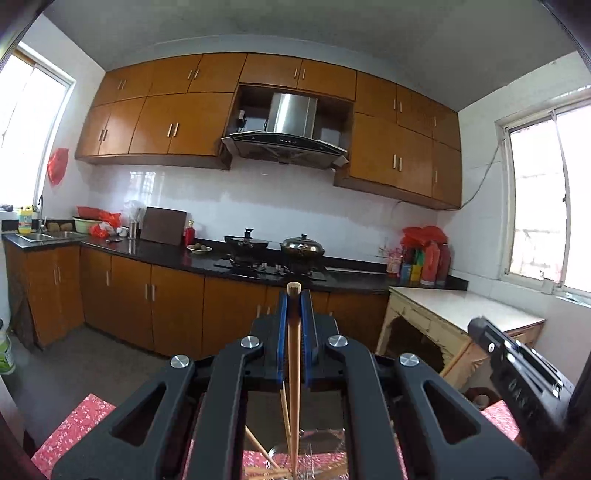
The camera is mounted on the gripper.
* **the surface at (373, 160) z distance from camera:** 1.46 m
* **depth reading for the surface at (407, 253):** 1.76 m
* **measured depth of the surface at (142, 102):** 1.28 m
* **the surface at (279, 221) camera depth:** 1.79 m
